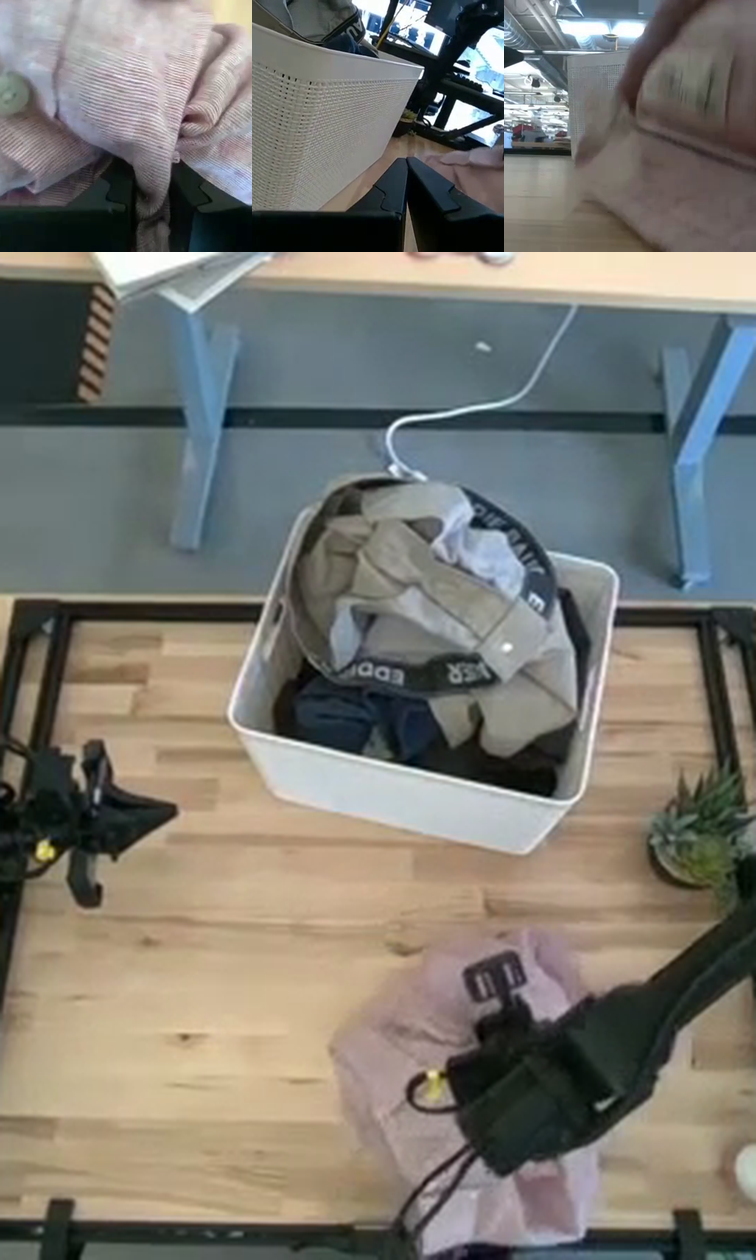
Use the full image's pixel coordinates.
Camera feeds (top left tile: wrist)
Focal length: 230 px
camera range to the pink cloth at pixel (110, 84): 8.2 centimeters
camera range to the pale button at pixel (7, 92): 8.6 centimeters
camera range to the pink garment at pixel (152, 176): 8.0 centimeters
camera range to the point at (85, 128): 8.7 centimeters
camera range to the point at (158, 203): 8.1 centimeters
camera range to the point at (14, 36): 8.5 centimeters
